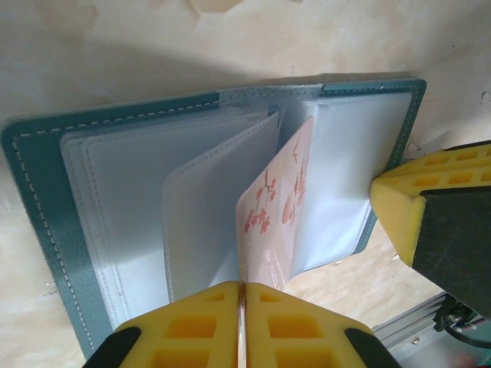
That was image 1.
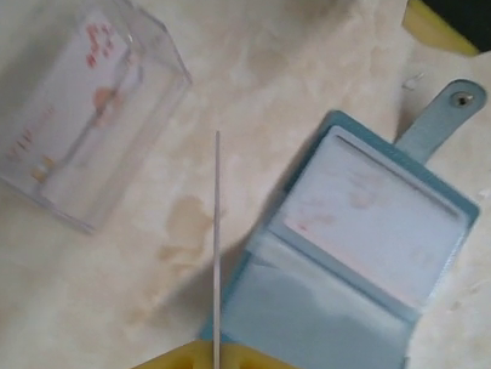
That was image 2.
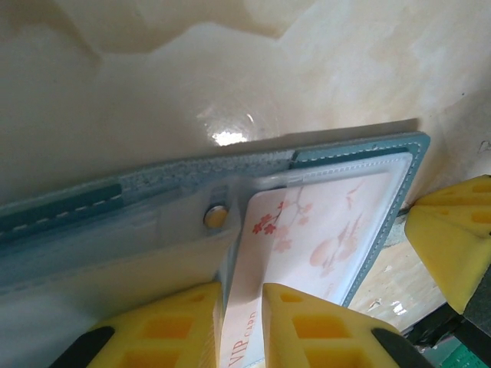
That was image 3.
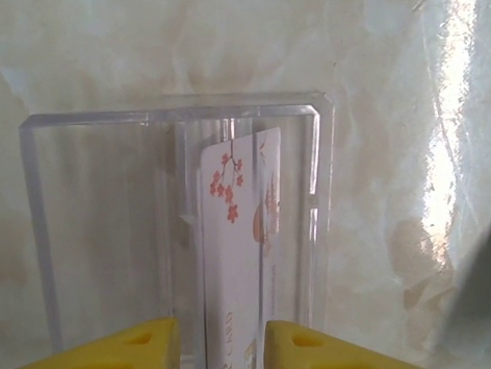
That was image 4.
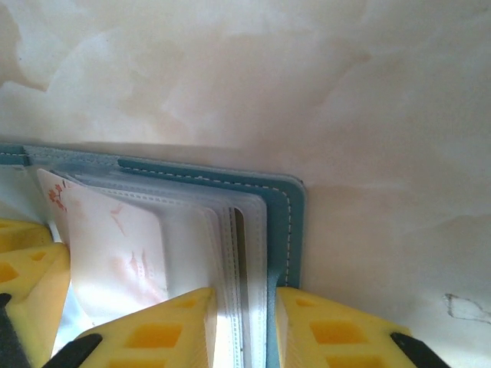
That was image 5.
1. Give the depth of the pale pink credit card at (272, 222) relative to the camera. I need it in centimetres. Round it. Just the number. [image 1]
10
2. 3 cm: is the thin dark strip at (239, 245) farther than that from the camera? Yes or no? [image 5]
yes
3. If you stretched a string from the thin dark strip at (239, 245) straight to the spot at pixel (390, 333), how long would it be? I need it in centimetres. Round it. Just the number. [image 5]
4
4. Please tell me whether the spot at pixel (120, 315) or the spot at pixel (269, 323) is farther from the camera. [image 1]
spot at pixel (120, 315)
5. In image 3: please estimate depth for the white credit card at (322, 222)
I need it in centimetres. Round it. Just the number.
9
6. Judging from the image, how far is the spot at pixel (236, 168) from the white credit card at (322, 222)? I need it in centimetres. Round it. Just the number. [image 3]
4
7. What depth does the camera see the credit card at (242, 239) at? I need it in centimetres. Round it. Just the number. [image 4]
12
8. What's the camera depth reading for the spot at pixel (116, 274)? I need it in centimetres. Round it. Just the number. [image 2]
25
